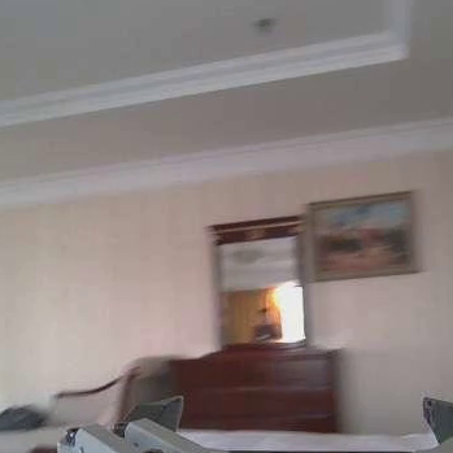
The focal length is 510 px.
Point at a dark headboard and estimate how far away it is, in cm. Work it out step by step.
Pixel: (249, 387)
Edges: (171, 385), (334, 389)
Apparent size = √((334 - 171)² + (389 - 385)²) = 163 px
Physical size ≈ 108.7 cm
Depth = focal length × physical size / apparent size = 510 × 108.7 / 163 = 340.1 cm
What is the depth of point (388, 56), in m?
2.767
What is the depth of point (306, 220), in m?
3.755
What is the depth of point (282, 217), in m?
3.742
